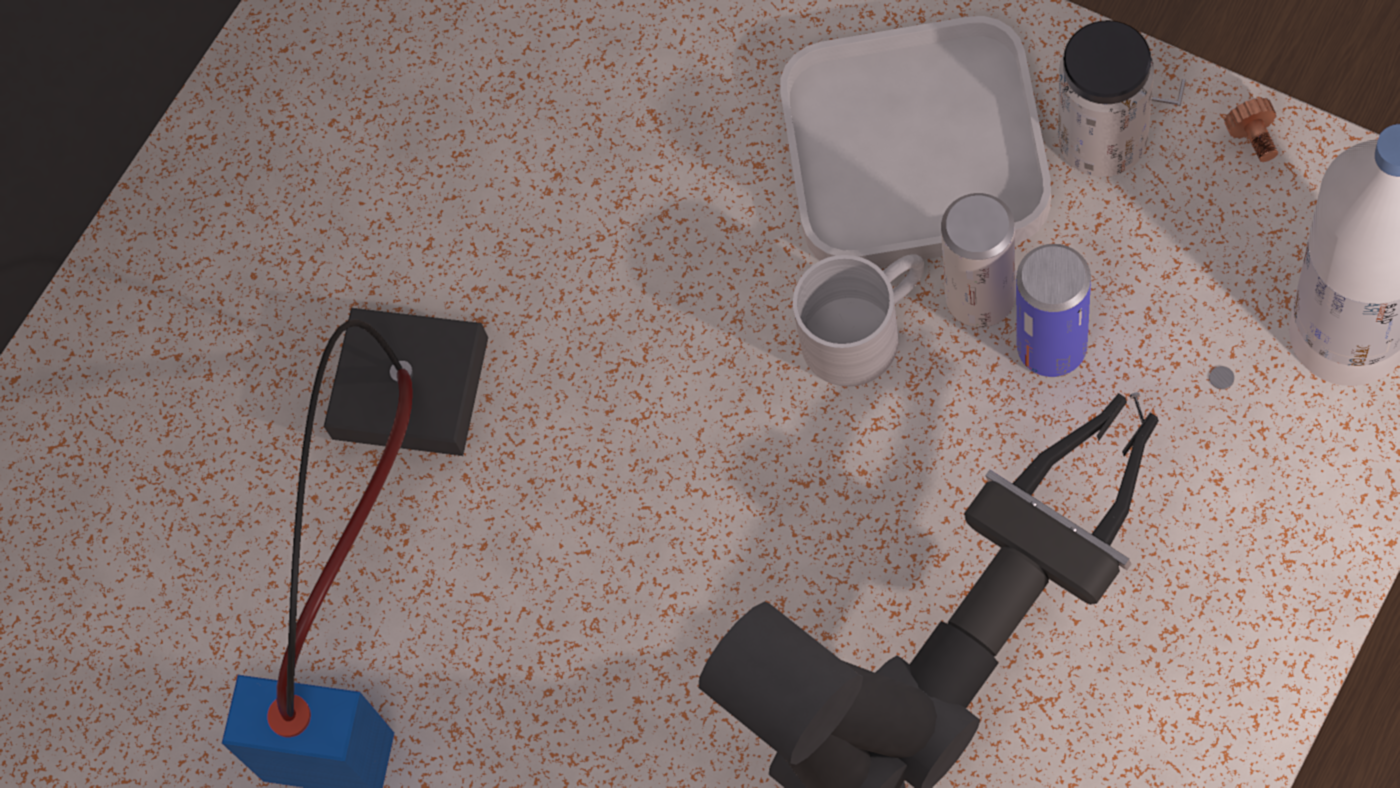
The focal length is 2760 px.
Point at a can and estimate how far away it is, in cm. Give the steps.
Position in the image: (979, 259)
Edges: (943, 260), (1014, 260)
Apparent size = 1014 - 943 = 71 px
Physical size: about 5.1 cm
Distance = focal length * physical size / apparent size = 2760 * 5.1 / 71 = 198.3 cm
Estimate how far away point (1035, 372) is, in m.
2.074
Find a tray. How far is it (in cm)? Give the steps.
Position in the image: (911, 136)
Edges: (792, 164), (1038, 122)
Apparent size = sqrt((1038 - 792)^2 + (164 - 122)^2) = 250 px
Physical size: about 19.4 cm
Distance = focal length * physical size / apparent size = 2760 * 19.4 / 250 = 214.2 cm
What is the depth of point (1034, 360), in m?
2.053
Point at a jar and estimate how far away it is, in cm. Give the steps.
Position in the image: (1105, 98)
Edges: (1058, 96), (1151, 100)
Apparent size = sqrt((1151 - 1058)^2 + (100 - 96)^2) = 93 px
Physical size: about 6.8 cm
Distance = focal length * physical size / apparent size = 2760 * 6.8 / 93 = 201.8 cm
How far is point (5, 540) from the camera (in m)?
2.123
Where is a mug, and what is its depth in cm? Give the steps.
Position in the image: (851, 316)
Edges: (858, 257), (859, 384)
Apparent size = sqrt((859 - 858)^2 + (384 - 257)^2) = 127 px
Physical size: about 9.7 cm
Distance = focal length * physical size / apparent size = 2760 * 9.7 / 127 = 210.8 cm
